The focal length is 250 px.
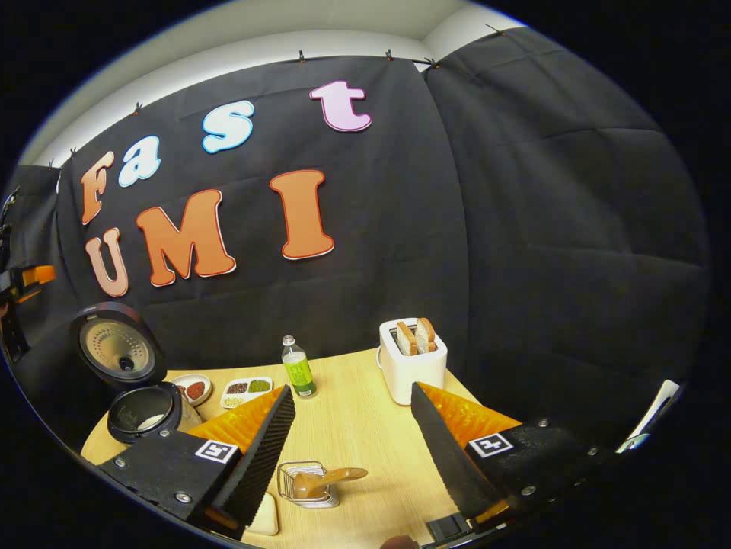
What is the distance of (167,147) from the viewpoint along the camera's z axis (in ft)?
1.758

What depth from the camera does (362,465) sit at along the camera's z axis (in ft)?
1.023

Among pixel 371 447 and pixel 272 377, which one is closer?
pixel 371 447

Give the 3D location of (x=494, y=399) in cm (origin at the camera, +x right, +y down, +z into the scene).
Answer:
(51.9, 54.7, 74.3)

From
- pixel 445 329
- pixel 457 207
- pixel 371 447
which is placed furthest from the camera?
pixel 445 329

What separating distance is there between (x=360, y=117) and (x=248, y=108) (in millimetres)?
390

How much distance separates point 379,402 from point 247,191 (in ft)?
2.509

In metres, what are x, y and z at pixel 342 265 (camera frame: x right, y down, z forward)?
(-0.072, -0.031, 0.762)

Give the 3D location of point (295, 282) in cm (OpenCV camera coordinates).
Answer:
(-21.8, 2.8, 74.5)

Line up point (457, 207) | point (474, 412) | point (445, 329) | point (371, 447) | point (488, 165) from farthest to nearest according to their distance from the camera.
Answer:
1. point (445, 329)
2. point (457, 207)
3. point (488, 165)
4. point (371, 447)
5. point (474, 412)

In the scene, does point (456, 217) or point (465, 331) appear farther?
point (465, 331)

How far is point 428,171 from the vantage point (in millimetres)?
746

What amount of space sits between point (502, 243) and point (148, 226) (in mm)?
1197

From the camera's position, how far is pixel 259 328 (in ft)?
2.475

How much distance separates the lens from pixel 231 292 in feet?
2.326

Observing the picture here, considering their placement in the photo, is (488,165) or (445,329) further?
(445,329)

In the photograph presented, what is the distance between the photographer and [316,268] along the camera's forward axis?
29.47 inches

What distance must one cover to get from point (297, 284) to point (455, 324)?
61.4 centimetres

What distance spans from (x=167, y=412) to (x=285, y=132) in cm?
90.5

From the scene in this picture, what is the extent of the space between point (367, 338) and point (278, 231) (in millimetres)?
505

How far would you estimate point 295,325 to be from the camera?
2.548ft

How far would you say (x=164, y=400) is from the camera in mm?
313

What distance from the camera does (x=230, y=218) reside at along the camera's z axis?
0.657m
